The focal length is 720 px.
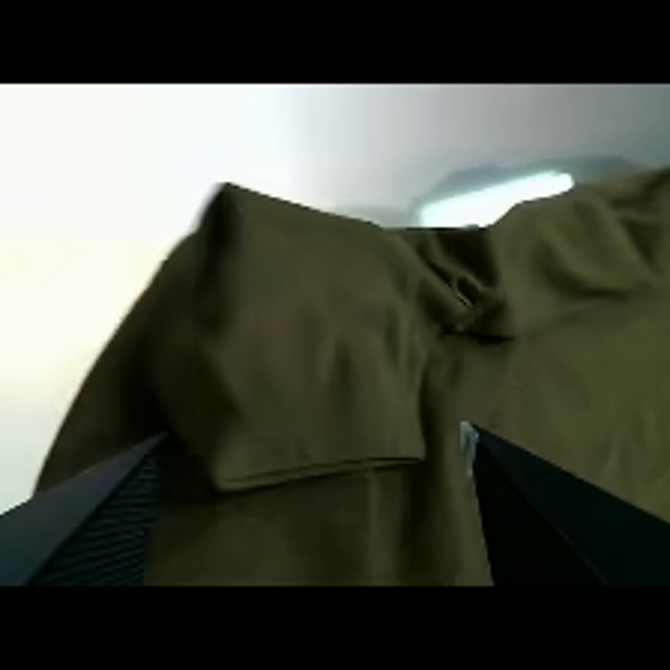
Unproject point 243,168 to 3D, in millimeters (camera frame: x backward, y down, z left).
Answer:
(-318, -79, 30)

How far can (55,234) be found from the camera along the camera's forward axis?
266 millimetres

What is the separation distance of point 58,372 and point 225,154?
12.1 cm

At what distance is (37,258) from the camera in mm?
262

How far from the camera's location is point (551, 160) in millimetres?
447

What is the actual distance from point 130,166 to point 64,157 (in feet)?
0.09

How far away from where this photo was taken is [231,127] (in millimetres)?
318

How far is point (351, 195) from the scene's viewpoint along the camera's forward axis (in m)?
0.35

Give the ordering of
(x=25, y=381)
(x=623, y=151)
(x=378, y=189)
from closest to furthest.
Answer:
(x=25, y=381)
(x=378, y=189)
(x=623, y=151)

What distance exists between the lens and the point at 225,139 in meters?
0.32

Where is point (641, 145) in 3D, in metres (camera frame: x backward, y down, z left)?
(-0.510, -0.143, -0.234)

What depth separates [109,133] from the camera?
28.5cm

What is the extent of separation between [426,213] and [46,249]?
0.20 meters

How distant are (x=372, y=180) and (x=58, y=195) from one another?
0.16 metres

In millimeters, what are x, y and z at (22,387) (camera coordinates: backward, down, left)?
(-252, 14, 102)

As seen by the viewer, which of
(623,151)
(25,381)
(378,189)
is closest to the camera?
(25,381)

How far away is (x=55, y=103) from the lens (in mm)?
275

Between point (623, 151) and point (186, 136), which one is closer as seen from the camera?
point (186, 136)

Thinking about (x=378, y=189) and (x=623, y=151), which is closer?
(x=378, y=189)

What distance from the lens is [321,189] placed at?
341 mm

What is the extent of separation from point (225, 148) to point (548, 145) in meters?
0.23

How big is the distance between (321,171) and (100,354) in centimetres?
14.1

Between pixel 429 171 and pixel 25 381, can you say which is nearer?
pixel 25 381
